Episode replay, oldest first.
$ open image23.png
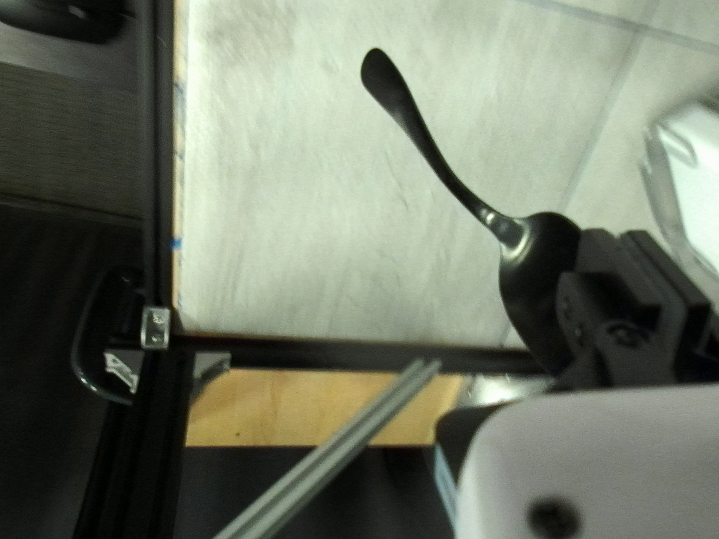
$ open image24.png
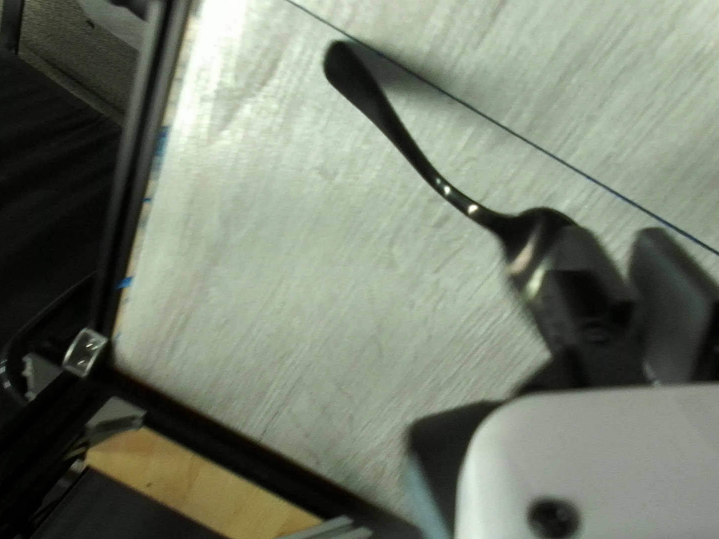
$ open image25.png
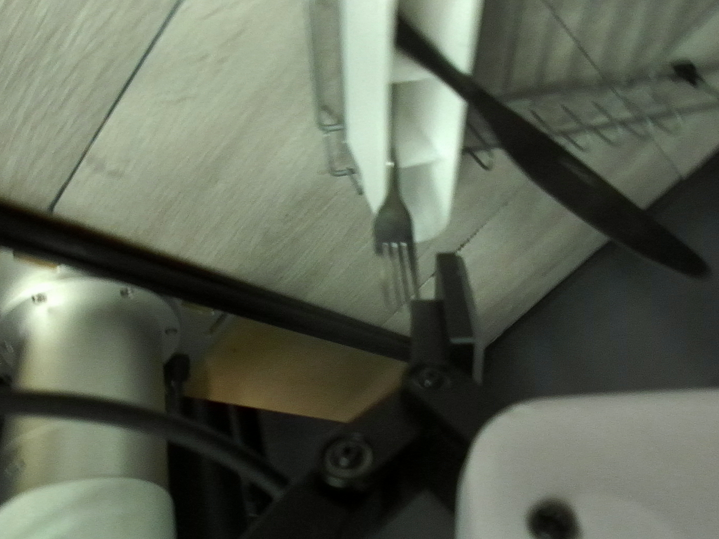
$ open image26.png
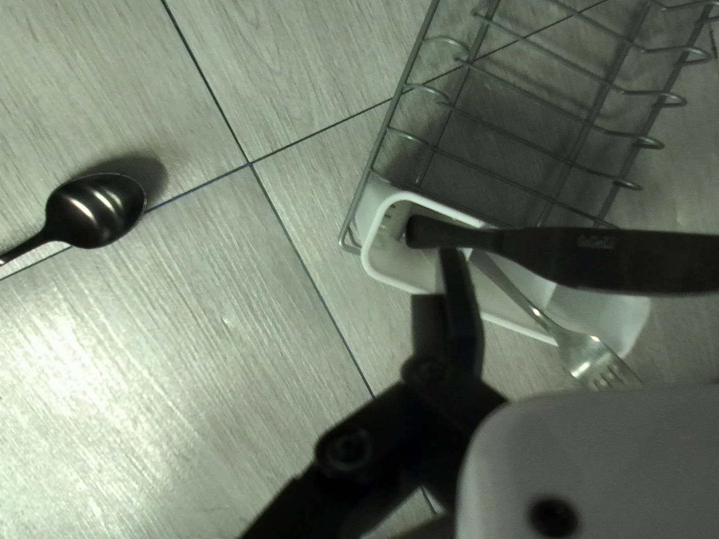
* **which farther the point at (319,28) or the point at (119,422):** point at (119,422)
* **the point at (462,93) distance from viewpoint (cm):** 33.1
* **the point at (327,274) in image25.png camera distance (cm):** 47.9
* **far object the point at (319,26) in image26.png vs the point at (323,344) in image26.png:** point at (323,344) in image26.png
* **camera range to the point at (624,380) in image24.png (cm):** 10.3
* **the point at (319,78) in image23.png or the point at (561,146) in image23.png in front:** point at (319,78) in image23.png
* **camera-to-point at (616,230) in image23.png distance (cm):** 47.8
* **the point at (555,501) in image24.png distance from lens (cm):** 6.9
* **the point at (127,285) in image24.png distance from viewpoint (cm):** 37.9
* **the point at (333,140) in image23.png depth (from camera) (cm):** 39.1
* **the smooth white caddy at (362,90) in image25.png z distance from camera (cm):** 29.1
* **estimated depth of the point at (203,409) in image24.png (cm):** 42.5
